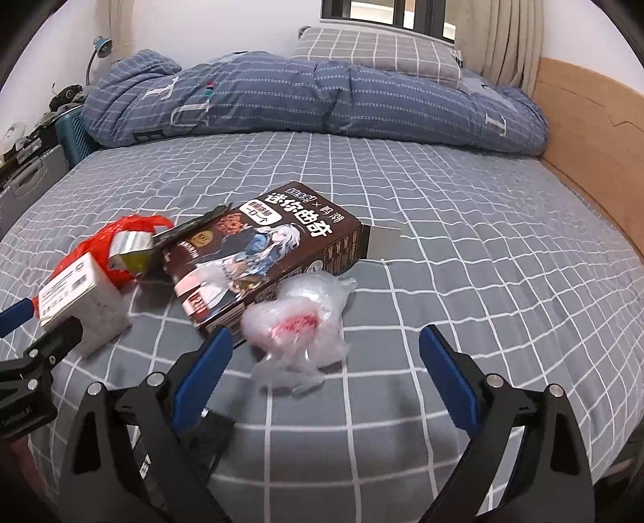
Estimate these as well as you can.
1. How far apart, point to point, are point <139, 371> and the black pouch at <213, 435>? I need it in centimetres. Roughly is fine. Leave out the unit.
8
2. The black pouch at <213, 435> and the brown snack box at <266, 258>: which of them is farther from the lens?
brown snack box
3. So is point <397, 166> further from the camera than 30 cm, would you say? Reply YES or NO.
YES
4. Is point <329, 63> more distant from the camera than 33 cm? Reply YES or NO.
YES
5. Point <281, 174> farther than point <234, 332> by? I need it in centimetres. Roughly is fine. Leave out the unit.
24
